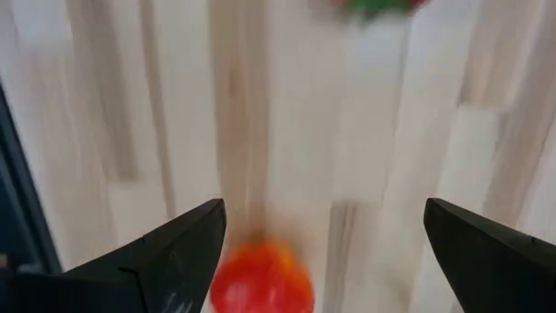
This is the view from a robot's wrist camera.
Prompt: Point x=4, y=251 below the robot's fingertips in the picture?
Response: Yes.

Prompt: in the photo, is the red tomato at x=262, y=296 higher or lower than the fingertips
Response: Lower.

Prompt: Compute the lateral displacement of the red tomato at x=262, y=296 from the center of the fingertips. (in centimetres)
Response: Left by 3.6 centimetres.

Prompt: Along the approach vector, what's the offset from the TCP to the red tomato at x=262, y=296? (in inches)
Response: Approx. 2.6 inches.

